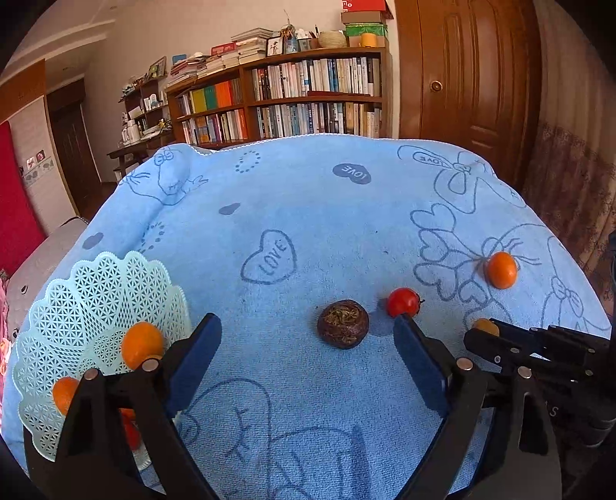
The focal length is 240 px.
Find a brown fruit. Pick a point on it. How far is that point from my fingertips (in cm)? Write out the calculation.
Where the fingertips would meet: at (305, 314), depth ≈ 13.1 cm
Brown fruit: at (343, 324), depth ≈ 16.4 cm
Ahead = object depth - fingertip depth = 16.4 - 13.1 = 3.3 cm
Right of the fingertips ≈ 2.7 cm
Down from the fingertips ≈ 1.7 cm
Distance = √(ahead² + right² + down²) = √(3.3² + 2.7² + 1.7²) = 4.6 cm
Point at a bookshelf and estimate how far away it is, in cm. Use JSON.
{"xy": [293, 100], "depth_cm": 111.4}
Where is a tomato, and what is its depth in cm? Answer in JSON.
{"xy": [403, 302], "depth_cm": 17.6}
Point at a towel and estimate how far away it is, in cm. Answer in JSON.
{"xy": [308, 200], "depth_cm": 32.6}
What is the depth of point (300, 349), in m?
0.17
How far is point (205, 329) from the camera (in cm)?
9.3
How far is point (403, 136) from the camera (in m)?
1.17
